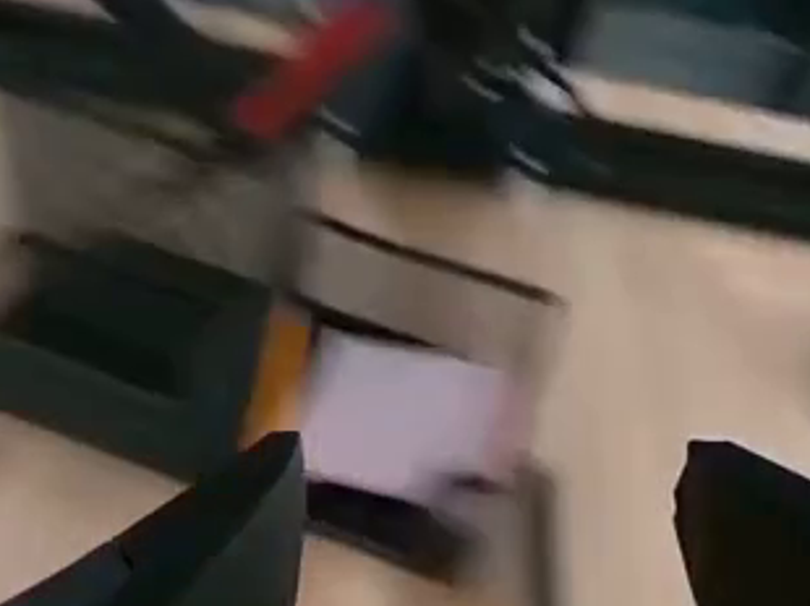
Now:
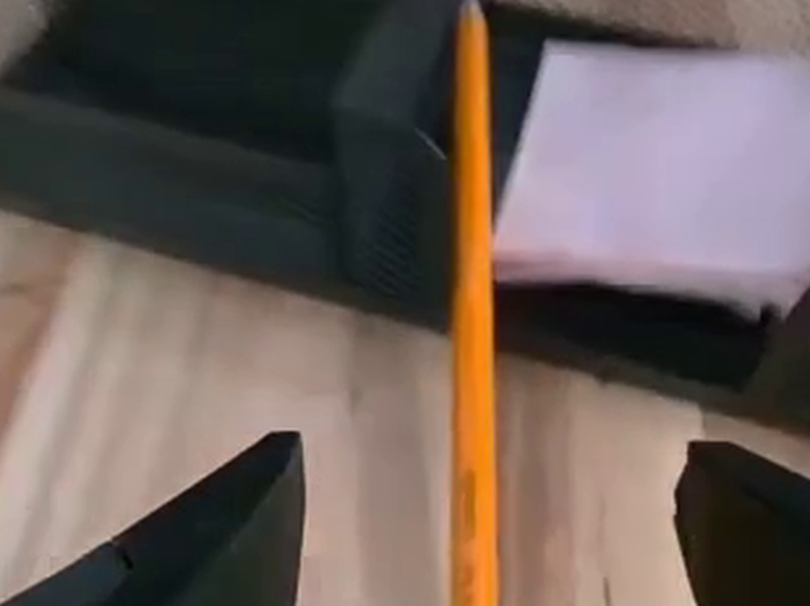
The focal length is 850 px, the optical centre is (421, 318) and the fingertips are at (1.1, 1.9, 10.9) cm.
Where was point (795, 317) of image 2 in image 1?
[460, 510]
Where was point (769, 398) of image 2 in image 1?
[434, 560]
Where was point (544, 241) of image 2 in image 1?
[323, 452]
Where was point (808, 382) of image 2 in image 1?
[463, 550]
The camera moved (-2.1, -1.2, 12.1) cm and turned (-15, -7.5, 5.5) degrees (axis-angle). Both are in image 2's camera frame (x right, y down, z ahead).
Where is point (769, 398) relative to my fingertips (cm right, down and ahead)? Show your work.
Match in image 1: (434, 560)
Lens distortion: small
With the camera's turn undone = (434, 560) rotated by (15, 7.5, -5.5) degrees = (556, 325)
Shift in x = 556 − 769 = -213 px
Pixels from centre = 556 − 421 = 135 px
Depth = (focal length × move right − pixels from centre × move ahead) ÷ shift = (850 × (-2.1) − 135 × 12.1) ÷ (-213) = (-1785 − 1633.5) ÷ (-213) = -3418.5 ÷ (-213) = 16.0 cm
Right of the camera = (x − centre x) × depth ÷ focal length = (769 − 421) × 16.0 ÷ 850 = 6.6 cm
Down from the camera = (y − centre y) × depth ÷ focal length = (398 − 318) × 16.0 ÷ 850 = 1.5 cm
Offset = (right, down, depth) − fingertips = (6.6, 1.5, 16.0) − (1.1, 1.9, 10.9) = (5.5, -0.4, 5.1) cm
Between the fingers? no
